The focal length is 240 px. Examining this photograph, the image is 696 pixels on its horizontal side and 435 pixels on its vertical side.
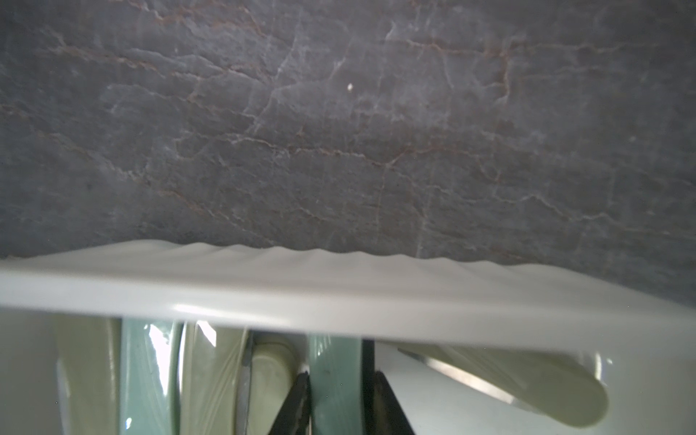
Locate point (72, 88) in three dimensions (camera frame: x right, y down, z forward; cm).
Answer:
(-11.1, -5.0, 10.1)

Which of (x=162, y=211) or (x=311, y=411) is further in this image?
(x=162, y=211)

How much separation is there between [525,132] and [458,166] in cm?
2.7

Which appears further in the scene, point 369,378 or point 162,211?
point 162,211

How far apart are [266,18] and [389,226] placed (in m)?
0.089

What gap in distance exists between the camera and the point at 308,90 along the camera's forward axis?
0.313 ft

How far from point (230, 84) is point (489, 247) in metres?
0.121

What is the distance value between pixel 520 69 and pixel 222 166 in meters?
0.121

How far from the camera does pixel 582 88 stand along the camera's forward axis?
0.295 ft

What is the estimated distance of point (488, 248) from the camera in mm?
99

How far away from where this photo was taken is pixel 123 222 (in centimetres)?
10.6

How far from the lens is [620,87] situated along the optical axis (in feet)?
0.293

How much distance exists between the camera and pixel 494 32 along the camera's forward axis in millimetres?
89

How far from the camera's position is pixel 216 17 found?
94 millimetres

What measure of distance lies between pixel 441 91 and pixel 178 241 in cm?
12.3

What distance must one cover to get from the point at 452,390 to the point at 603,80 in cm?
12.8

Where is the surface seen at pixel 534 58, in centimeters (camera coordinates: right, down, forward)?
(7.1, -5.5, 9.0)

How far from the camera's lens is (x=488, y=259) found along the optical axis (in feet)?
0.327

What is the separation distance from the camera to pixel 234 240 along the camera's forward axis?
0.343 feet

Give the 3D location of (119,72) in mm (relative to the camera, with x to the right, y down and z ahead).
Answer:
(-90, -55, 99)
